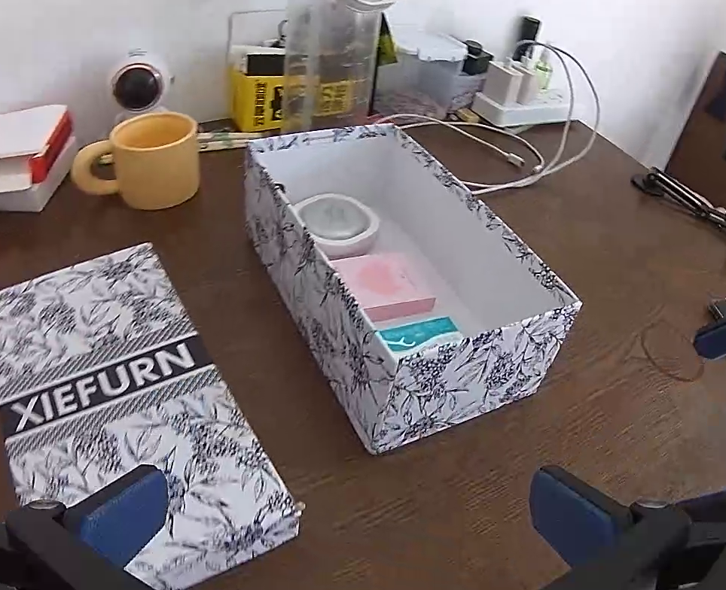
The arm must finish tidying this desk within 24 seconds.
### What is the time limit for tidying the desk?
24 seconds

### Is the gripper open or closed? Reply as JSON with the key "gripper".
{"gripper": "open"}

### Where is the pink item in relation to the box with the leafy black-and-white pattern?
The pink item is inside the patterned box.

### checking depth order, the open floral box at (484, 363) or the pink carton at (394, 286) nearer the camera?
I'd say the open floral box.

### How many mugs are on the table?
There is one mug on the table.

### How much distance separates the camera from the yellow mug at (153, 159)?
About 20.3 inches from the camera.

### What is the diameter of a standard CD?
A standard CD is 12 centimetres in diameter.

